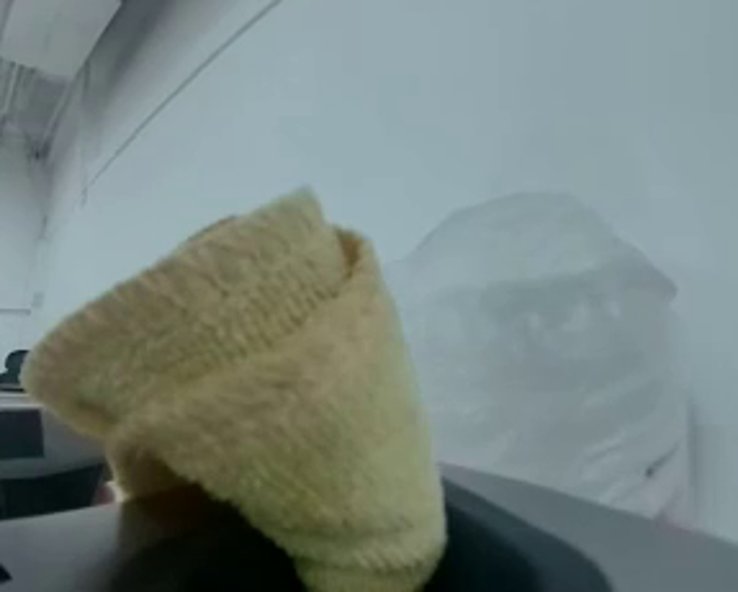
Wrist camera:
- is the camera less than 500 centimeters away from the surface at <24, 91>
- yes
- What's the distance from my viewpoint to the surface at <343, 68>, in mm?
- 696 millimeters
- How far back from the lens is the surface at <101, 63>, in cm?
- 193.9 centimeters
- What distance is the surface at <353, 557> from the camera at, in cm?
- 7.0 centimeters
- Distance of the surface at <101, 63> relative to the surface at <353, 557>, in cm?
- 292.7 centimeters
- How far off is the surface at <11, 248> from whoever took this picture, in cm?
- 290.0 centimeters
